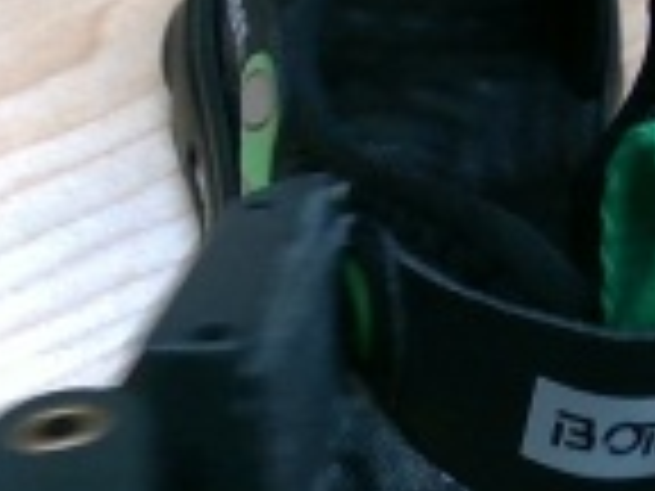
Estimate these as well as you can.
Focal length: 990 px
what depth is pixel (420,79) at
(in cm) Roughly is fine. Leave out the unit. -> 13
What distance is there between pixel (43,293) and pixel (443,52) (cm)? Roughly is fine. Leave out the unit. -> 8
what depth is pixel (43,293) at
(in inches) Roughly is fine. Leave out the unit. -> 7
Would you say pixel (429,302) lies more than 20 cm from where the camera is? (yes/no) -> No.
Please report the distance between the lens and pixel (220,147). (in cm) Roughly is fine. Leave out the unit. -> 15
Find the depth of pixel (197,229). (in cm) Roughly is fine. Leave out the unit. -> 18
